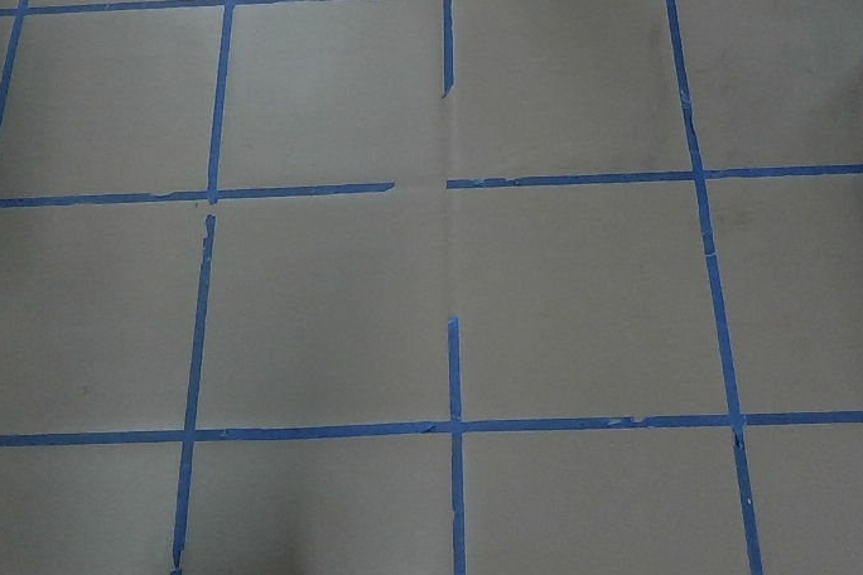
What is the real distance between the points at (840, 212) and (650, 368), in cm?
24.8
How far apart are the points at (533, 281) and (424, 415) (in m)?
0.161
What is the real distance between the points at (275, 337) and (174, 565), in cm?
21.1
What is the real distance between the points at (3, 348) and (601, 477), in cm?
56.7
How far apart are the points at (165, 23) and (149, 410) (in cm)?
43.4
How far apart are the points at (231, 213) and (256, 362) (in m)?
0.156
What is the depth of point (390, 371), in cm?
80.8
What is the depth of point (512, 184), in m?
0.877
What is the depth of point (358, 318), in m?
0.831
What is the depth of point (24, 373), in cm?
82.9
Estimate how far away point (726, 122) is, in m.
0.899
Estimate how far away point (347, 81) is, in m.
0.942
